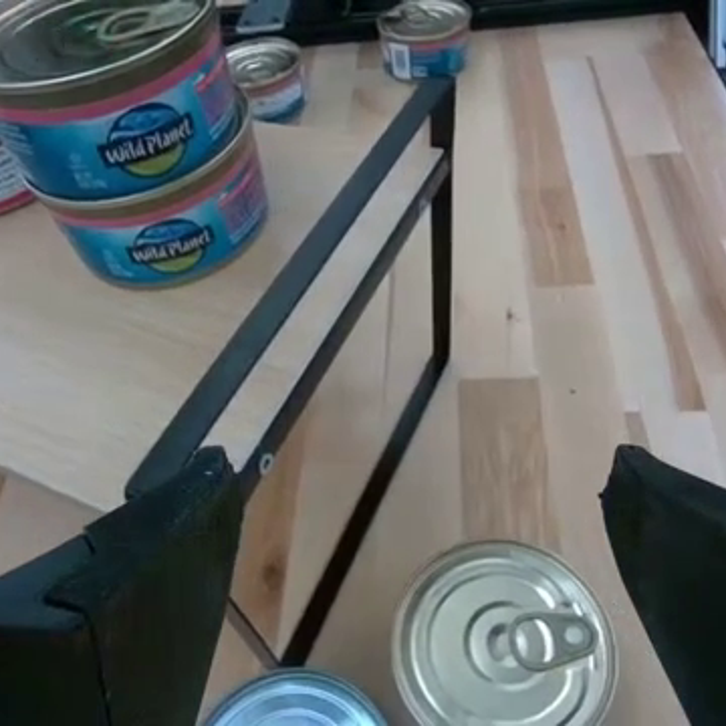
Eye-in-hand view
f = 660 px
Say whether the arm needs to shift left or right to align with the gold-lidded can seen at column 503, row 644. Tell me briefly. Pretty sure it's right.
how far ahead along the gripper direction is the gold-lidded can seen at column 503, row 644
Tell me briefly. Estimated 0.11 meters.
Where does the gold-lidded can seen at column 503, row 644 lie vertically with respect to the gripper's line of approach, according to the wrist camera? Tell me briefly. 0.13 meters down relative to the gripper axis.
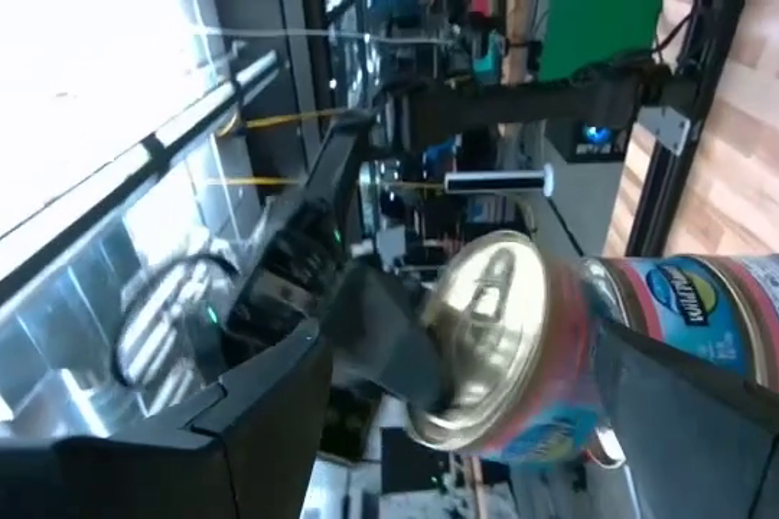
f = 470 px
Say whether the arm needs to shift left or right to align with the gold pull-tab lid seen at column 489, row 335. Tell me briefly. Pretty sure it's right.
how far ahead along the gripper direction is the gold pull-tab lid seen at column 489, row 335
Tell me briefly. Estimated 0.06 meters.
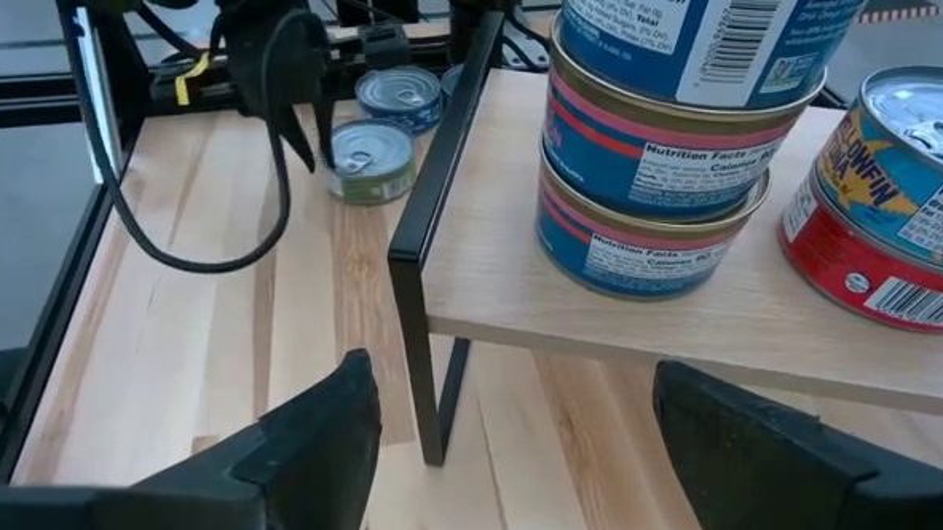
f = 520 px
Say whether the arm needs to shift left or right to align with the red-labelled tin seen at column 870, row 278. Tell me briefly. Pretty sure it's right.
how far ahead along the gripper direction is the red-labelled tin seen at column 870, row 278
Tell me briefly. Estimated 0.08 meters.
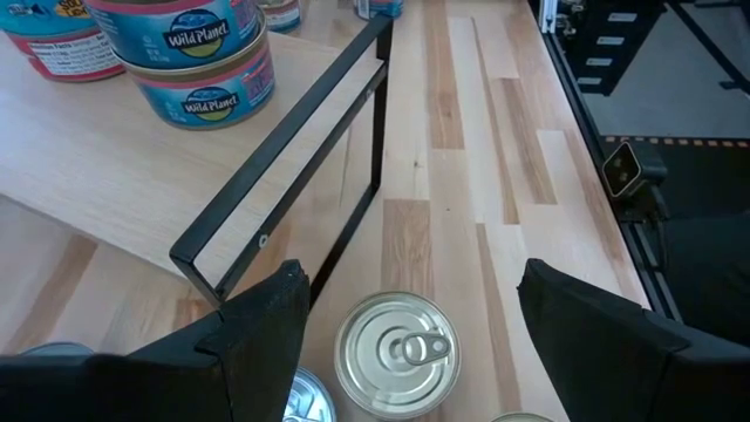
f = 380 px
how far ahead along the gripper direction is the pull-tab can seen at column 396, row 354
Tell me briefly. Estimated 0.11 meters.
